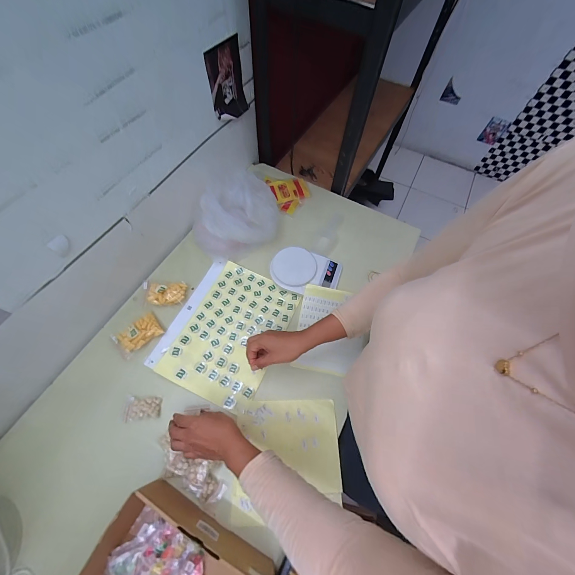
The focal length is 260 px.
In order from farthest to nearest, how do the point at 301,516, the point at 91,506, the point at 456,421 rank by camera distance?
the point at 91,506 > the point at 301,516 > the point at 456,421

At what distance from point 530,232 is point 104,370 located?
729 millimetres

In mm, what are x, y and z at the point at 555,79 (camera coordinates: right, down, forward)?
(1443, -1119, 1386)

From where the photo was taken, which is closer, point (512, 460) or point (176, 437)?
point (512, 460)

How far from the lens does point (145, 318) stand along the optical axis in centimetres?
61.9

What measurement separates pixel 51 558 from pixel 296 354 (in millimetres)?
552

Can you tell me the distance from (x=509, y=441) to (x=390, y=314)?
0.149 m

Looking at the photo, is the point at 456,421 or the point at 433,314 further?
the point at 433,314

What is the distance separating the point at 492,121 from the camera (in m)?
1.718

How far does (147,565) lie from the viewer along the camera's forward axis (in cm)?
42.3

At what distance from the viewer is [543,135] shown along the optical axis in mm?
1579

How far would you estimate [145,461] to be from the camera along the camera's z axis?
51.3 centimetres

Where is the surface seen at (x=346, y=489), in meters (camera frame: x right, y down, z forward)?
(0.112, 0.387, 0.494)

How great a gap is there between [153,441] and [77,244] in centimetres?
41.5

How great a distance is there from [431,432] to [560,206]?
0.196 metres

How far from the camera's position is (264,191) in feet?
2.493

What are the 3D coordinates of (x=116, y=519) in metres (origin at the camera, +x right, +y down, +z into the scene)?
(-0.268, 0.365, 0.405)

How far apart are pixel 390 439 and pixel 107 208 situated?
0.600m

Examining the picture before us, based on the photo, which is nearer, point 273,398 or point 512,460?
point 512,460

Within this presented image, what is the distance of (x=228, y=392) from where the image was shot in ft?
1.887

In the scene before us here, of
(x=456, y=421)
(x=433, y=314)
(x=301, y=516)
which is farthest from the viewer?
(x=301, y=516)

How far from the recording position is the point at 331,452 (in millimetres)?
528

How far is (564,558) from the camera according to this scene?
0.124m
